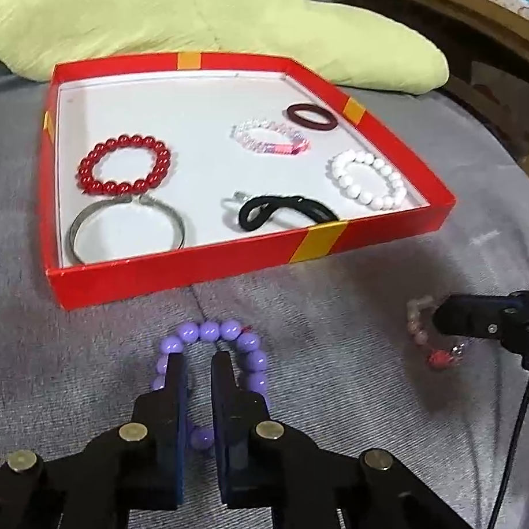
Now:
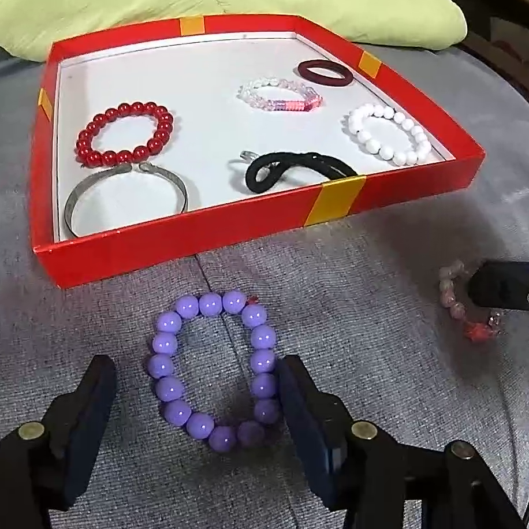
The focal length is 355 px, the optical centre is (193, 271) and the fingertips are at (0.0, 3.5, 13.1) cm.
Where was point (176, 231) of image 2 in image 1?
[175, 264]
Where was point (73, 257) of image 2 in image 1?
[79, 282]
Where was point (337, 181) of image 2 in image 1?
[322, 224]
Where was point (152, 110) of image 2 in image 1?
[150, 144]
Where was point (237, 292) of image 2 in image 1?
[234, 321]
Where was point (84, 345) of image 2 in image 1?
[89, 364]
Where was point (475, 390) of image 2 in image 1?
[440, 412]
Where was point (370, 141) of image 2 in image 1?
[351, 186]
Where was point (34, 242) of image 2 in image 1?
[42, 264]
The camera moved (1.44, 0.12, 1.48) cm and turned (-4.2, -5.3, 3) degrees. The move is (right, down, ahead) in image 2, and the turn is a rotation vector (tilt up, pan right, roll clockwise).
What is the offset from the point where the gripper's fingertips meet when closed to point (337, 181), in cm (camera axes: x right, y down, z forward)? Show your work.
In image 1: (322, 224)
Lens distortion: too large to triangulate
Depth by eye ≈ 14.5 cm
Right of the camera ≈ 6.4 cm
Down from the camera ≈ -4.0 cm
Offset = (right, down, depth) - fingertips = (6.4, -4.0, 14.5) - (0.0, 3.5, 13.1) = (6.4, -7.5, 1.4) cm
If I closed now, would that point be between the fingertips? no
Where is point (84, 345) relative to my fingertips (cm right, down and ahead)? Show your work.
In image 1: (89, 364)
Lens distortion: small
Corrected for the turn = (89, 364) rotated by (4.2, 5.3, -3) degrees = (129, 339)
Shift in x = 129 - 84 = 45 px
Pixels from centre = 129 - 193 = -64 px
Depth = (focal length × move right - pixels from centre × move ahead) / shift = (355 × 1.44 - (-64) × 1.48) / 45 = (511.2 - (-94.72)) / 45 = 605.92 / 45 = 13.5 cm
Right of the camera ≈ -4.4 cm
Down from the camera ≈ 3.0 cm
Offset = (right, down, depth) - fingertips = (-4.4, 3.0, 13.5) - (0.0, 3.5, 13.1) = (-4.4, -0.5, 0.4) cm
If I closed now, would that point be between the fingertips? maybe
